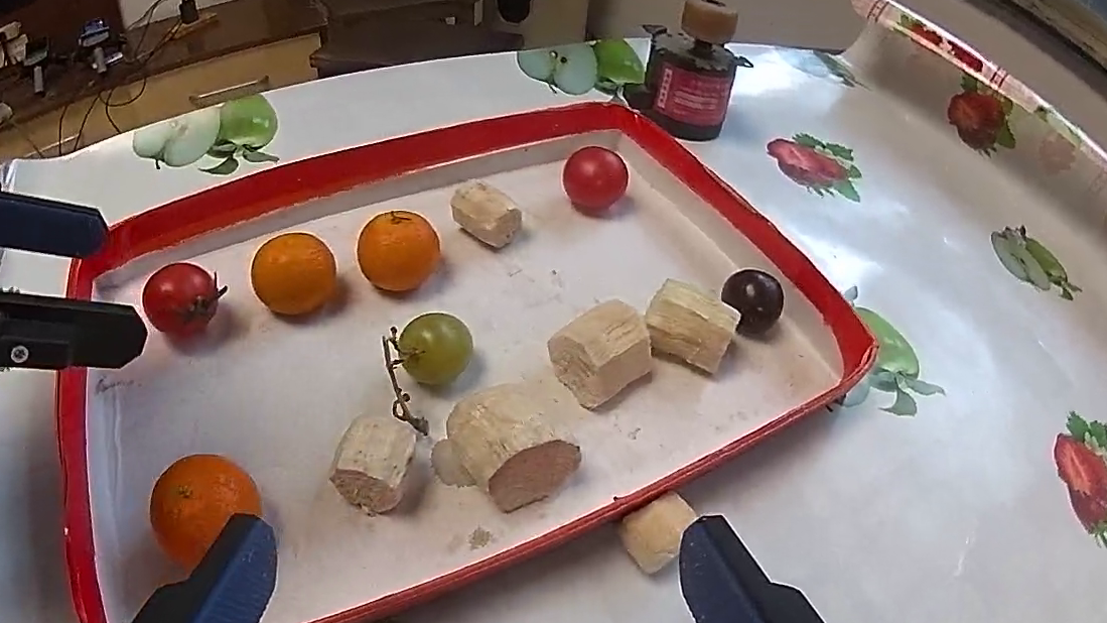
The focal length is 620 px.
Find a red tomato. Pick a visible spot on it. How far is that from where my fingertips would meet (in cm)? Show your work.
Where the fingertips would meet: at (479, 527), depth: about 12.9 cm
Red tomato: at (595, 173), depth: about 28.6 cm
Forward = object depth - fingertip depth = 28.6 - 12.9 = 15.7 cm
Right of the fingertips: about 5.7 cm
Down from the fingertips: about -12.4 cm
Total distance = sqrt(forward^2 + right^2 + down^2) = sqrt(15.7^2 + 5.7^2 + (-12.4)^2) = 20.8 cm
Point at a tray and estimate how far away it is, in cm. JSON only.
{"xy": [265, 374], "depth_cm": 23.2}
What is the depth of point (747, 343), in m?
0.249
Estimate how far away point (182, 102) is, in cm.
151.3
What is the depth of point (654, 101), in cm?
36.1
